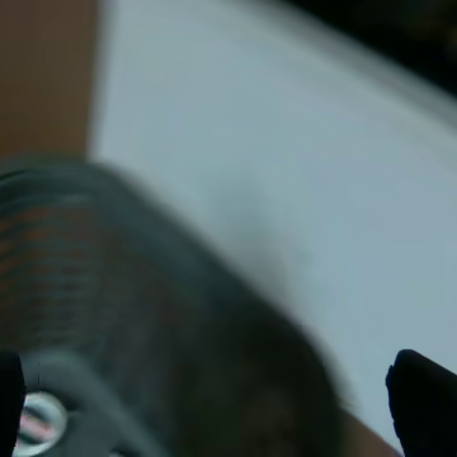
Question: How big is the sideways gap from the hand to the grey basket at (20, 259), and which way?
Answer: Left by 15.3 centimetres

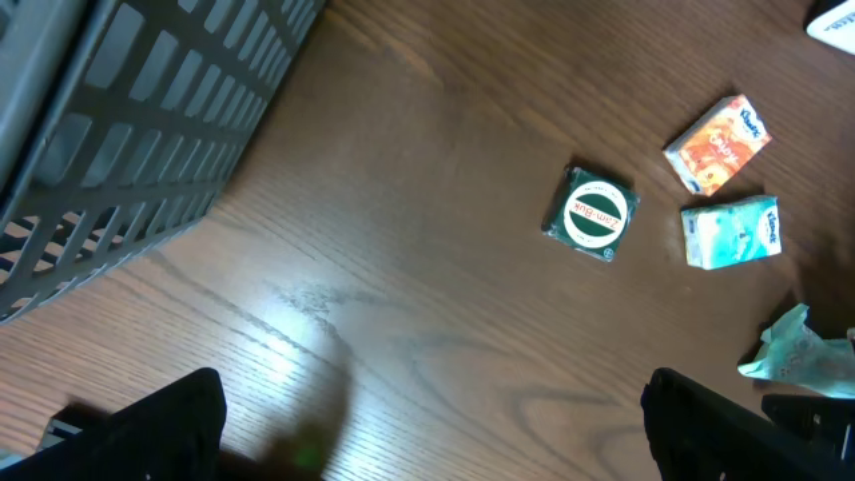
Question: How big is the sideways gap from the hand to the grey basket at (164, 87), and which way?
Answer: Left by 10.7 centimetres

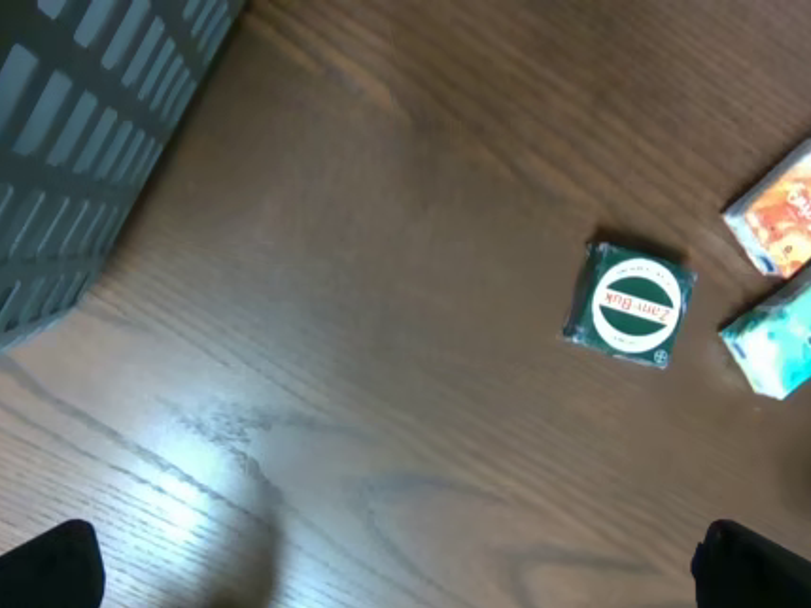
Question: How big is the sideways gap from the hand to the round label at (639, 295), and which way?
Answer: Right by 14.6 centimetres

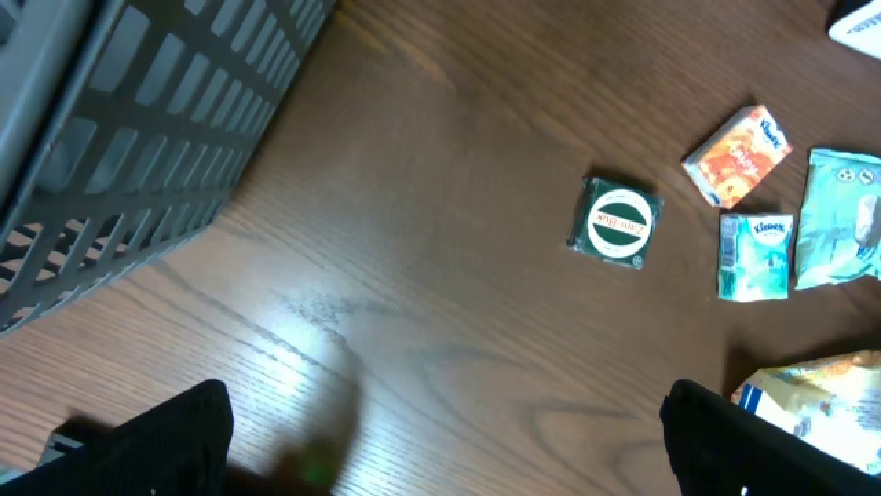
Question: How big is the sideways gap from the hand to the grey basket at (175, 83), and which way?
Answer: Left by 10.2 centimetres

